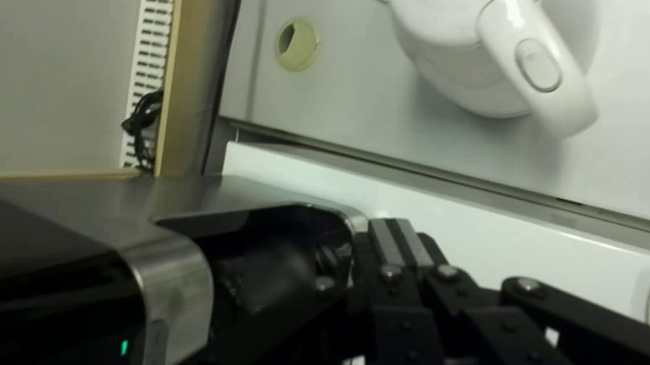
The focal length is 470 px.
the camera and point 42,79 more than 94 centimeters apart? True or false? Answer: false
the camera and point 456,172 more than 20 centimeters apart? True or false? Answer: true
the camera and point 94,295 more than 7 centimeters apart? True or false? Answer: true
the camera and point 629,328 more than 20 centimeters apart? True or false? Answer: false
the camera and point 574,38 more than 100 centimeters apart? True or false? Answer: false
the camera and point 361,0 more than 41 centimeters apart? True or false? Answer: true
